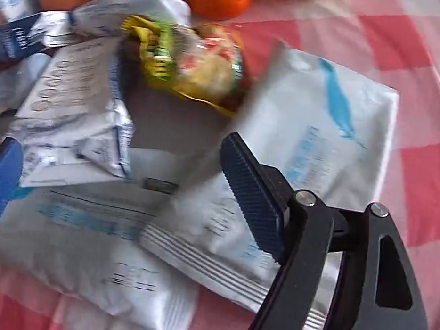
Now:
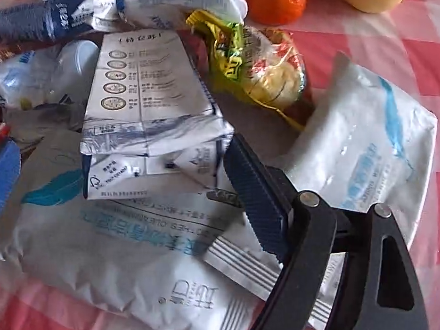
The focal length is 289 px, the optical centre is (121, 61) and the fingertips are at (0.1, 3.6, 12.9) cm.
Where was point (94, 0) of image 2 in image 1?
[45, 20]
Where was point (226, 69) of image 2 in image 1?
[155, 68]
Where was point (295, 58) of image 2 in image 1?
[227, 50]
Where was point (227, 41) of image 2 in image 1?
[156, 42]
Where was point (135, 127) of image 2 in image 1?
[46, 122]
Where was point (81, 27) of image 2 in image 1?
[36, 45]
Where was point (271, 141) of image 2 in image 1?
[207, 133]
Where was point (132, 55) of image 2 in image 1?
[76, 63]
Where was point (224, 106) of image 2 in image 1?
[162, 103]
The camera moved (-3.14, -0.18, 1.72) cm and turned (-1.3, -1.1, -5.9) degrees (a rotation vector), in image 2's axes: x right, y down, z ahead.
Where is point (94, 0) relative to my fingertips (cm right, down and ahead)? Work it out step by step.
In image 1: (45, 20)
Lens distortion: small
With the camera's turn undone = (45, 20) rotated by (1.3, 1.1, 5.9) degrees = (56, 6)
Parallax in x = 56 - 94 = -38 px
Pixels from centre = 56 - 121 = -65 px
Depth = (focal length · move right - pixels from centre · move ahead) / parallax = (289 · (-3.14) - (-65) · 1.72) / (-38) = (-907.46 - (-111.8)) / (-38) = -795.66 / (-38) = 20.9 cm
Right of the camera = (x - centre x) · depth / focal length = (94 - 121) · 20.9 / 289 = -2.0 cm
Down from the camera = (y - centre y) · depth / focal length = (0 - 61) · 20.9 / 289 = -4.4 cm
From the fingertips = (right, down, depth) - fingertips = (-2.0, -4.4, 20.9) - (0.1, 3.6, 12.9) = (-2.1, -8.0, 8.0) cm
Between the fingers? no
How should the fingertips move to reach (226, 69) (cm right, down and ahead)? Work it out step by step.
In image 1: (155, 68)
Lens distortion: too large to triangulate
Depth ≈ 13.7 cm
Right of the camera ≈ 5.3 cm
Down from the camera ≈ 0.4 cm
From the fingertips = (right, down, depth) - fingertips = (5.3, 0.4, 13.7) - (0.1, 3.6, 12.9) = (5.2, -3.2, 0.8) cm
Between the fingers? no
